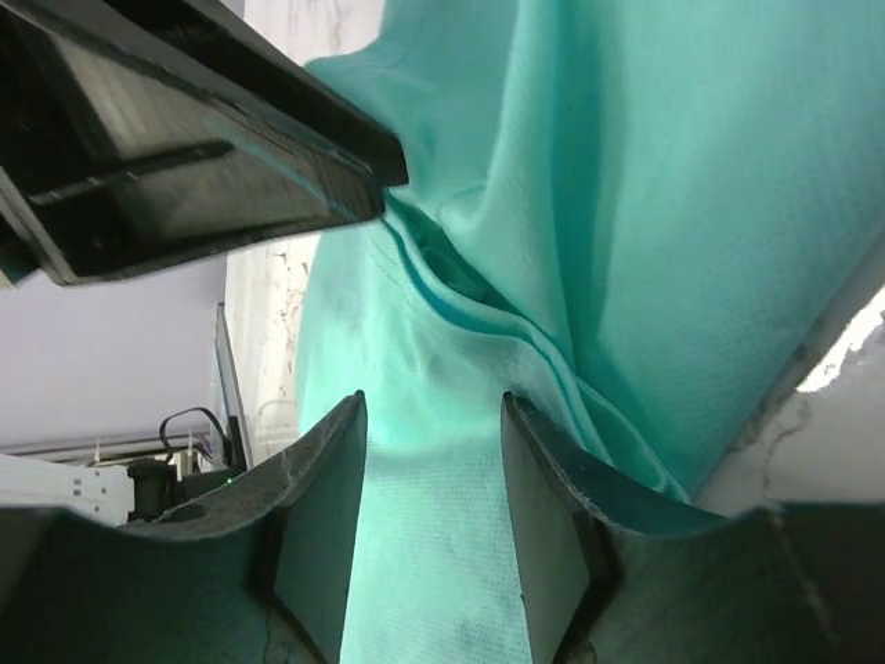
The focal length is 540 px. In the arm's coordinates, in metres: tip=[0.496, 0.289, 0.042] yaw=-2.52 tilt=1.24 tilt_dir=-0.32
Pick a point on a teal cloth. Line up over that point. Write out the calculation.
Teal cloth: at (638, 208)
Where the gripper would land: (462, 406)
Gap right in the image ~ 0.049 m
Gap up in the image ~ 0.049 m
Image right, in the arm's axes = (cos(yaw), sin(yaw)) = (cos(-2.52), sin(-2.52)) = (-0.813, -0.582)
Image up, in the arm's axes = (-sin(yaw), cos(yaw)) = (0.582, -0.813)
Move = gap right * image right + gap up * image up = 0.049 * (-0.813, -0.582) + 0.049 * (0.582, -0.813) = (-0.011, -0.068) m
Target = tip + move = (0.496, 0.289) + (-0.011, -0.068) = (0.485, 0.221) m
Distance to move = sqrt((-0.011)**2 + (-0.068)**2) = 0.069 m
Lined up before the move (within 0.02 m)? 0.069 >= 0.02, so no
